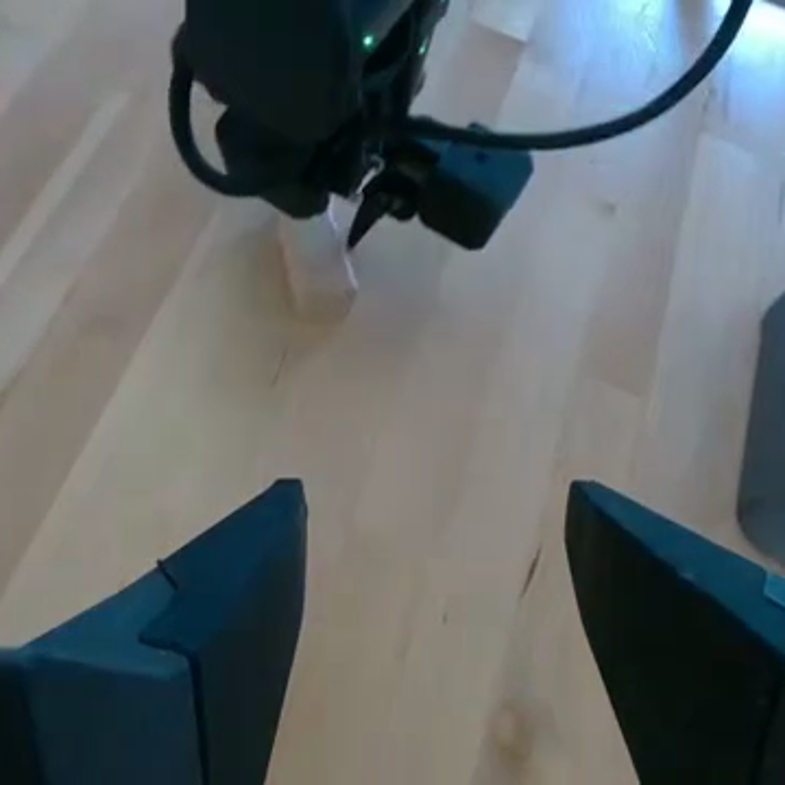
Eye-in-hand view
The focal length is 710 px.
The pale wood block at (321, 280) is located 299 millimetres from the end effector's fingertips.
